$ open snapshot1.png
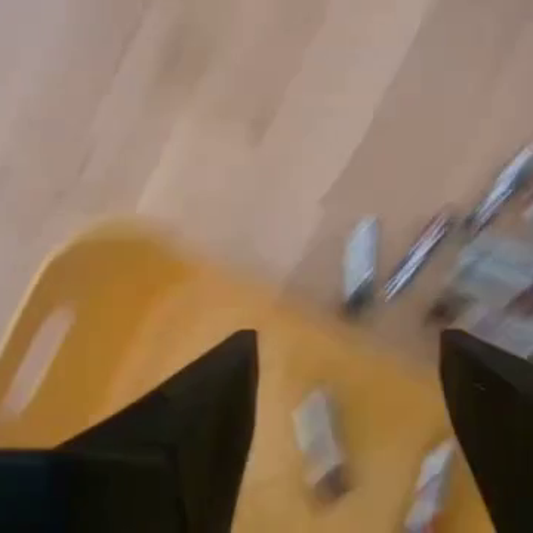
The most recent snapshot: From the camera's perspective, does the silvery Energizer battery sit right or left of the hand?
right

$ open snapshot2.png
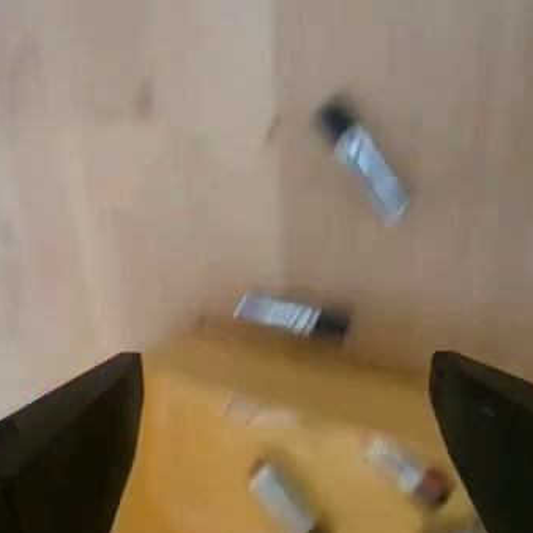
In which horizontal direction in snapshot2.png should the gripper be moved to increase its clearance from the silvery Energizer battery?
left

